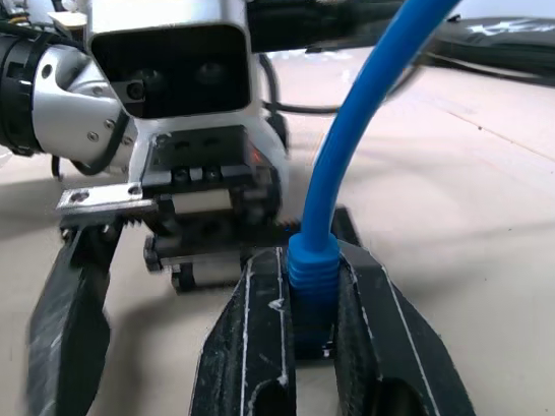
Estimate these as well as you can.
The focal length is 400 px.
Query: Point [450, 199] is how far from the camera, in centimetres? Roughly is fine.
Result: around 20 cm
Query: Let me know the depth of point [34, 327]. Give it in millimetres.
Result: around 102 mm
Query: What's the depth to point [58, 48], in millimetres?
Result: around 194 mm
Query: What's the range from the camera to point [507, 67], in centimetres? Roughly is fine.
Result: around 44 cm
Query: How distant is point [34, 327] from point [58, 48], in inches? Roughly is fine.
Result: around 6 in
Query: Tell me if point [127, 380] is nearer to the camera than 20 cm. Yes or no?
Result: yes
